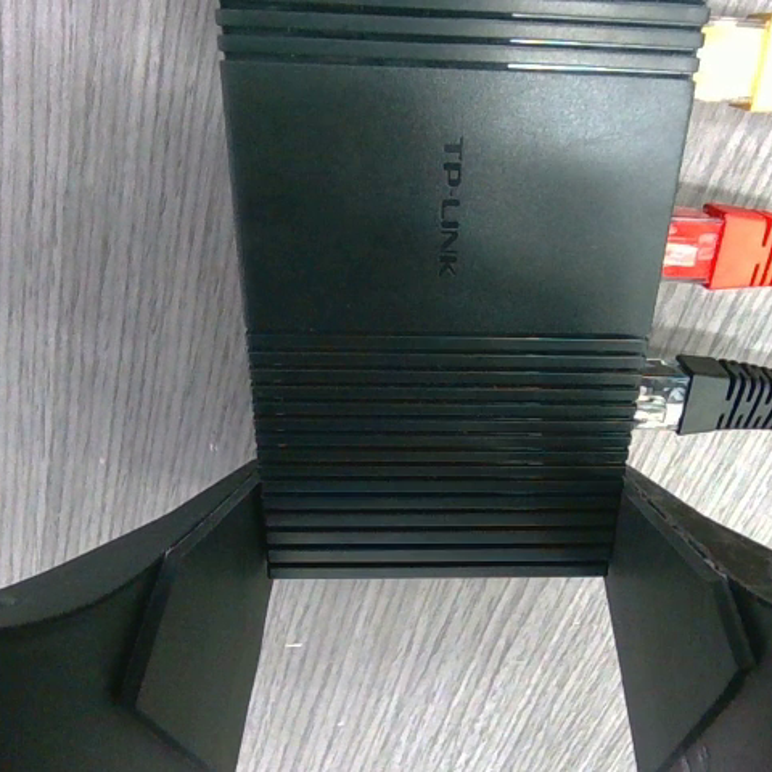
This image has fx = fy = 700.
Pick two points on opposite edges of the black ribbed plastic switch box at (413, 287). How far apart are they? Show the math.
Actual size ≈ 6.3 cm
Opposite edges: (245, 287), (657, 287)
Size in pixels = 657 − 245 = 412 px
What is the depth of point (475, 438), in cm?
11.8
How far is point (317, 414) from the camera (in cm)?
11.5
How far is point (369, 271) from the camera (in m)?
0.10
